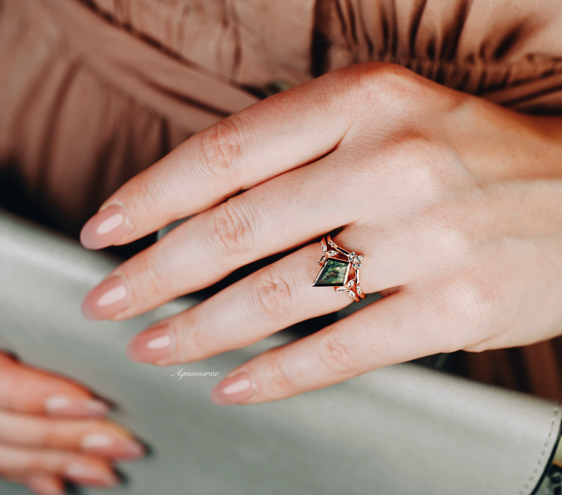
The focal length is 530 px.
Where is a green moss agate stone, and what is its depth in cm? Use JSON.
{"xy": [332, 274], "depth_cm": 13.6}
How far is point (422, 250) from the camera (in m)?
0.135
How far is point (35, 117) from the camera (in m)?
0.183
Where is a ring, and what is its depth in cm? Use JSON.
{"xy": [339, 269], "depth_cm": 13.6}
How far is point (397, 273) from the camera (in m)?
0.136
